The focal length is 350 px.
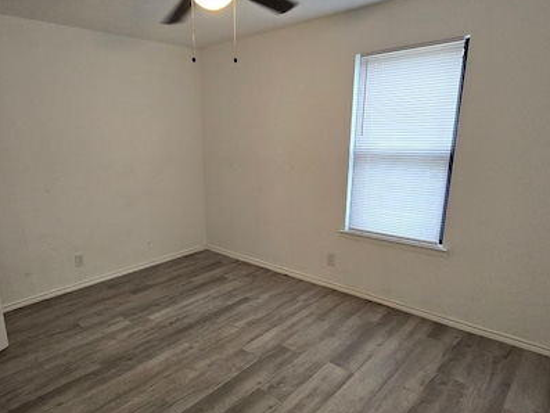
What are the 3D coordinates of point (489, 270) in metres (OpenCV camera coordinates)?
(1.53, 0.48, 2.83)

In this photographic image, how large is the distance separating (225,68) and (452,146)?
2516 millimetres

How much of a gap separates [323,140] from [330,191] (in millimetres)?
495

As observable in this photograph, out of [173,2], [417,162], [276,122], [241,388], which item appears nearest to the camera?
[241,388]

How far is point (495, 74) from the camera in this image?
2658mm

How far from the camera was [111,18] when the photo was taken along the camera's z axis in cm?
286

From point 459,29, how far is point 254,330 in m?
2.64

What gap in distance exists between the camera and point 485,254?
2.83 meters

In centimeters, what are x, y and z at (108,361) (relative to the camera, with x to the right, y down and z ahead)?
(-117, 109, 223)

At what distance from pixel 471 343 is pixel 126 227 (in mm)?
3342

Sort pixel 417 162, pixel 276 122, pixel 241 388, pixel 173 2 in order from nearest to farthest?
pixel 241 388 → pixel 173 2 → pixel 417 162 → pixel 276 122

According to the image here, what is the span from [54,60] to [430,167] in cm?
336

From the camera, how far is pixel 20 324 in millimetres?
2569

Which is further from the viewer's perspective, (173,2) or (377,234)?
(377,234)

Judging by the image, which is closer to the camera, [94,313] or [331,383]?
[331,383]

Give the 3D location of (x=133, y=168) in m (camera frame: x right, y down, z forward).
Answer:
(-1.61, -0.43, 3.72)

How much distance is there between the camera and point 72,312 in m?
2.83

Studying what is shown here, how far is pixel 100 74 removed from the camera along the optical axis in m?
3.29

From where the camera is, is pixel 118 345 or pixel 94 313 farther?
pixel 94 313

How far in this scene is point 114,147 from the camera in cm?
350

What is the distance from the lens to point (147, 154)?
3.84 meters

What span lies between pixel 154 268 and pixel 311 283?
1.83 meters

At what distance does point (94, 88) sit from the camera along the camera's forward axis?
3255 mm
